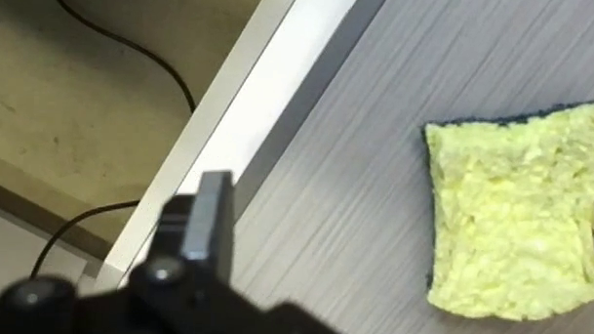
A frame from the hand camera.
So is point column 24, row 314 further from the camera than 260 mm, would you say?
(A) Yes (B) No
(B)
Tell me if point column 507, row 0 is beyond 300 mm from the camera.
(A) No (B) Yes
(A)
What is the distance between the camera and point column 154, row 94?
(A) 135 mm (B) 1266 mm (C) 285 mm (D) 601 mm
(B)
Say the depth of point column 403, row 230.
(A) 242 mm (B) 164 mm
(A)
